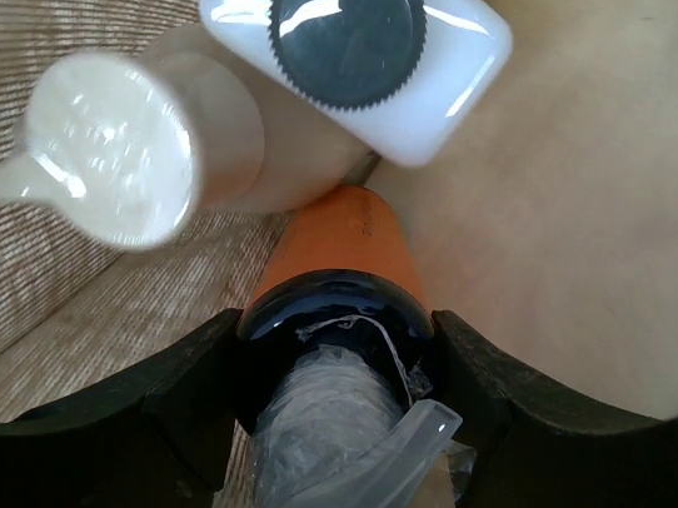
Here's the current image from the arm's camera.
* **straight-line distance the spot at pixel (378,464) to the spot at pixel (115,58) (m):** 0.103
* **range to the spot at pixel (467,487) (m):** 0.096
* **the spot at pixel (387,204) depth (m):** 0.210
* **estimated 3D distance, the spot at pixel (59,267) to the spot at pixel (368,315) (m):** 0.104
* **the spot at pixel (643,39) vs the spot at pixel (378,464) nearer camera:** spot at pixel (378,464)
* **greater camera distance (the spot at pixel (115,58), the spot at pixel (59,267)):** spot at pixel (59,267)
